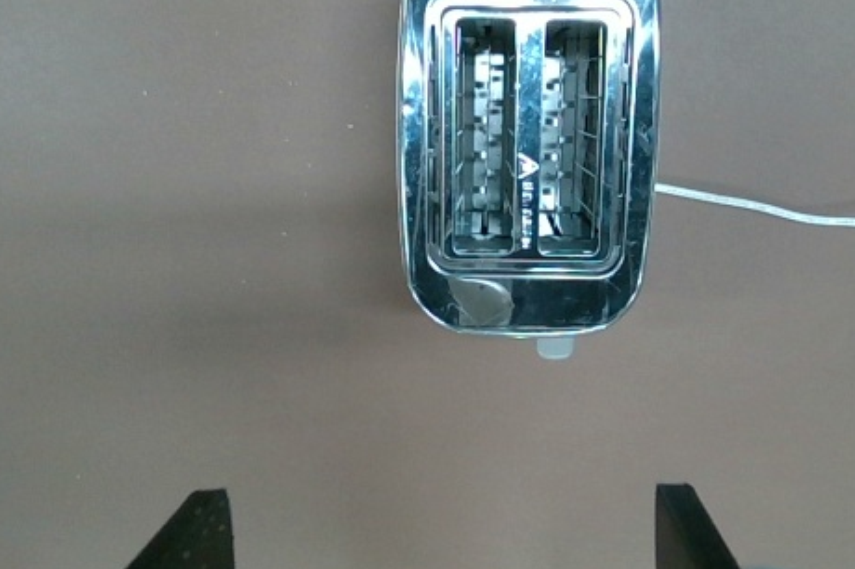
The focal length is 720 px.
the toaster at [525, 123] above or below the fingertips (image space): above
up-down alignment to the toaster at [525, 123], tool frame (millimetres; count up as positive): 96
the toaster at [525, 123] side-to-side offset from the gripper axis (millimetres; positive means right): 33
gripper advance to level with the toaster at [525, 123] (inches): 10.7
